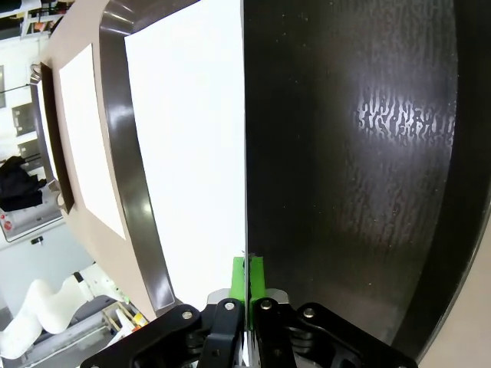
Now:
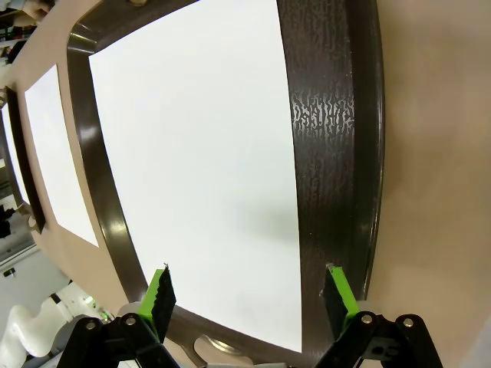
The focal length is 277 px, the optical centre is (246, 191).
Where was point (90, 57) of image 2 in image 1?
[125, 38]
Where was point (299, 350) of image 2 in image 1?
out of view
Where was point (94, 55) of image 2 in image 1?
[130, 36]
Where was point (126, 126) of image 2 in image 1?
[162, 117]
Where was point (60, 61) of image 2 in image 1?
[95, 41]
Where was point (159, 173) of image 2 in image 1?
[194, 174]
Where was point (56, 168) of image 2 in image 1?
[87, 150]
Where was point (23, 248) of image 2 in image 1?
[52, 218]
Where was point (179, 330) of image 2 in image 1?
hidden
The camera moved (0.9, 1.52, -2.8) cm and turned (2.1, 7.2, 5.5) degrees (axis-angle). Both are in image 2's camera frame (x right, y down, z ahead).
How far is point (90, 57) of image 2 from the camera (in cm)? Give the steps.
Same point in image 1: (125, 38)
Lens distortion: too large to triangulate
Depth by eye: about 23.2 cm
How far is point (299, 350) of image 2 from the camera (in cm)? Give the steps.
Same point in image 1: out of view, so can't triangulate
Depth by eye: about 22.4 cm
